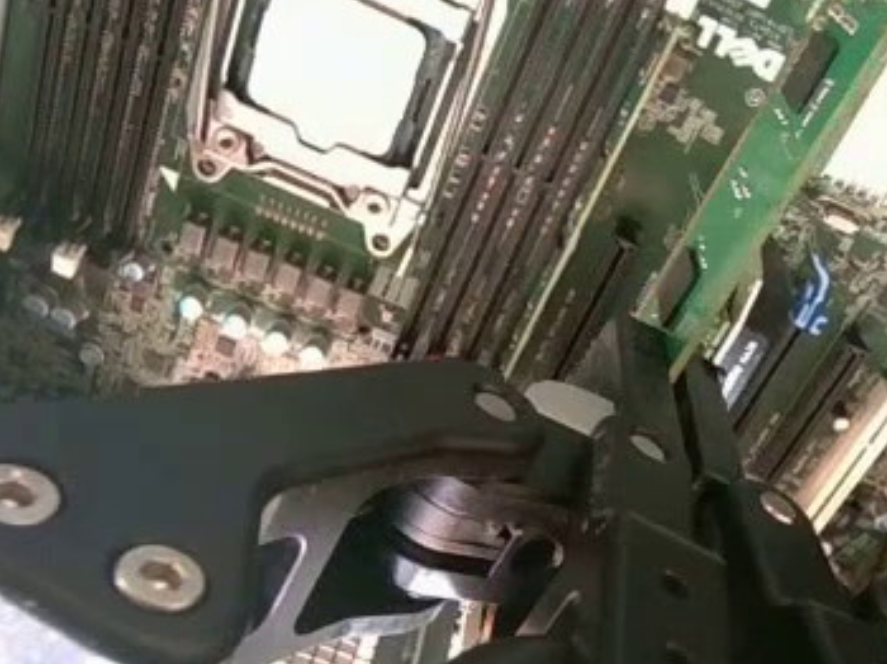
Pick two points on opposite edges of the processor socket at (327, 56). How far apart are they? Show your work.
Physical size ≈ 7.6 cm
Edge pixels: (205, 19), (472, 100)
Size in the image = √((472 − 205)² + (100 − 19)²) = 279 px
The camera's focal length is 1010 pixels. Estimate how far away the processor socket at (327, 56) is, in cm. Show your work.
Distance = focal length × physical size / size in the image = 1010 × 7.6 / 279 = 27.5 cm
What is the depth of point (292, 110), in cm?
28.5
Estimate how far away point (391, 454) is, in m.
0.10
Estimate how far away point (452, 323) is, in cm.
32.3
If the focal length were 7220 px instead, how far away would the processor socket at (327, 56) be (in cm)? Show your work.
Distance = focal length × physical size / size in the image = 7220 × 7.6 / 279 = 196.7 cm
